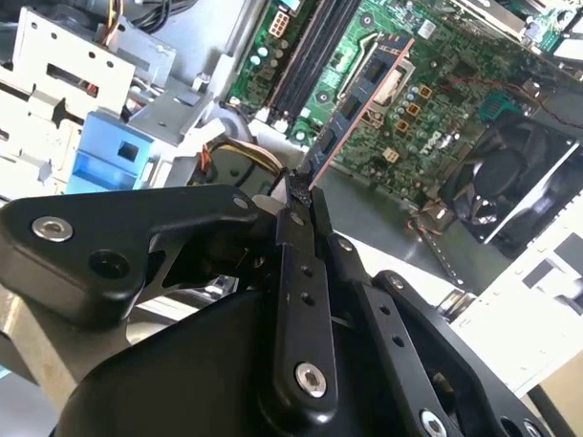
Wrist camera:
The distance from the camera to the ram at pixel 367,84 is 0.16 metres.
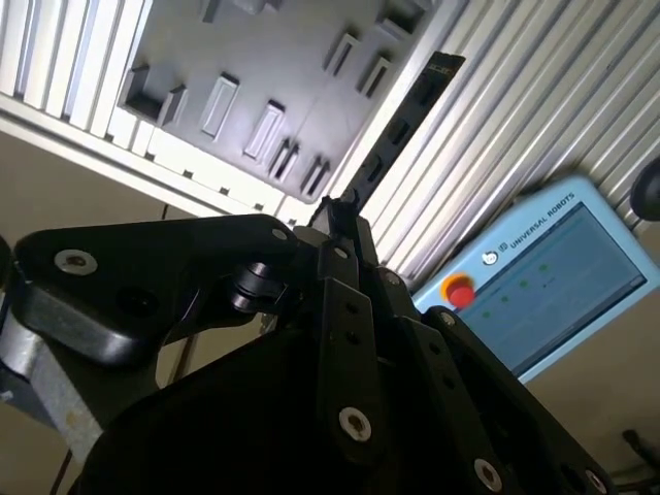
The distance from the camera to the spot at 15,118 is 0.38 metres.
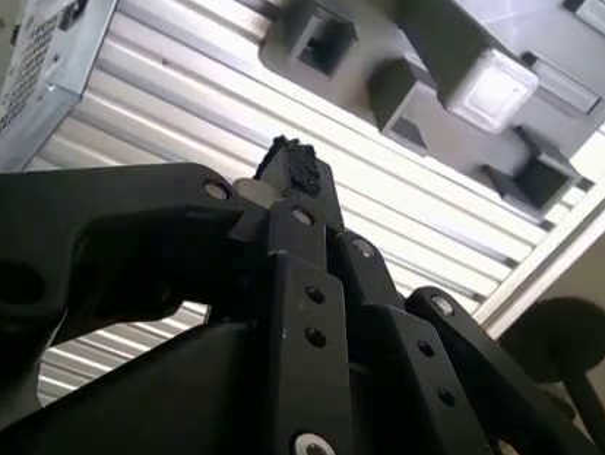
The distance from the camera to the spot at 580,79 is 0.36 metres.
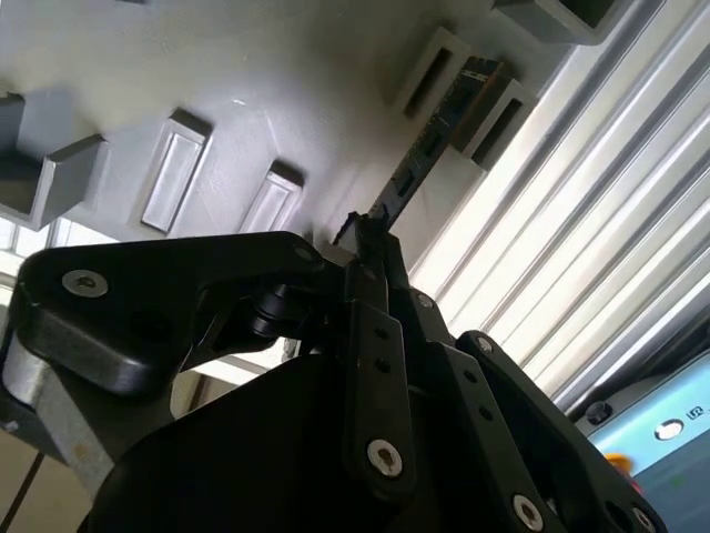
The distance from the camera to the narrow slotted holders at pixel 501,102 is 0.18 metres.
